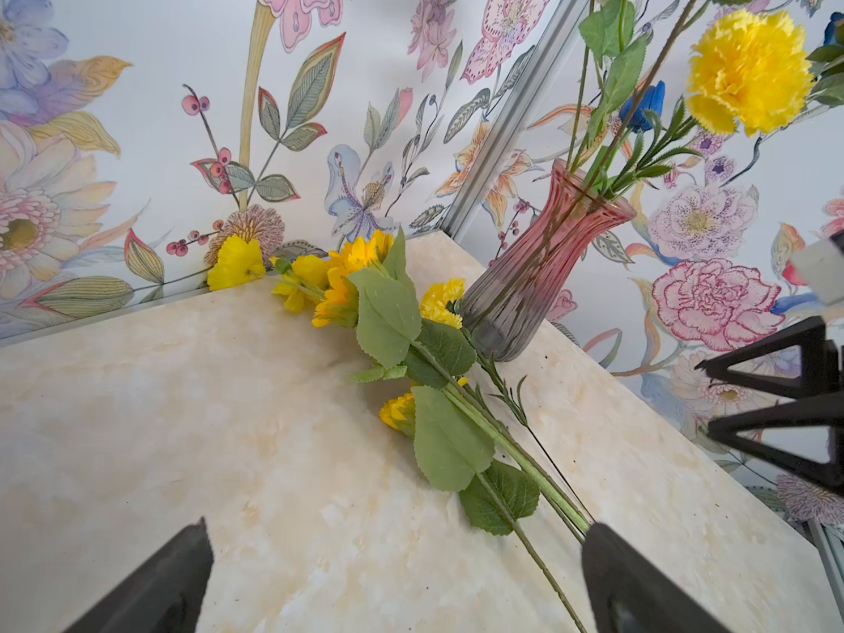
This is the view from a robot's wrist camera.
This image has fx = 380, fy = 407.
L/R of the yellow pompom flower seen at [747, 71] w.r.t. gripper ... Right
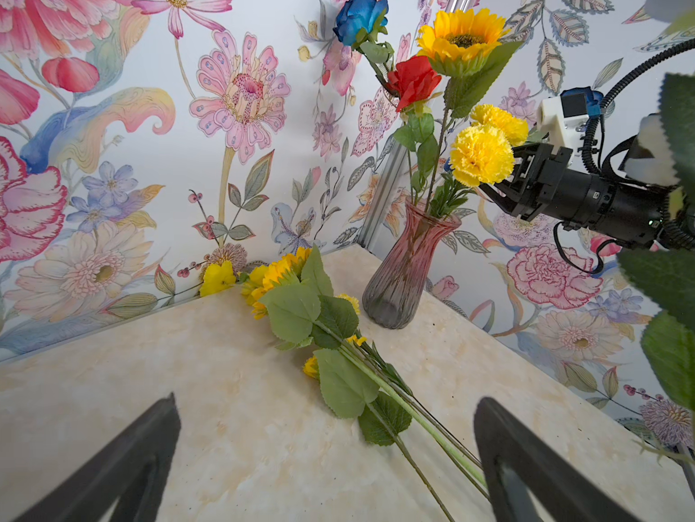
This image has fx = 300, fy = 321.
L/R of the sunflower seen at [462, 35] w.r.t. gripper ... Right
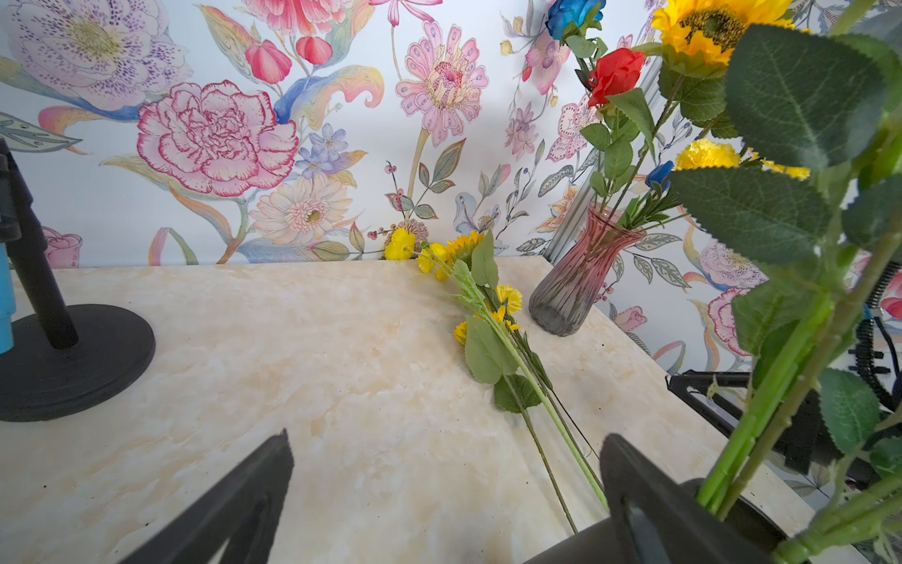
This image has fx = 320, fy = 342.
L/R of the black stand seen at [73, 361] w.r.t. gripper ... Left
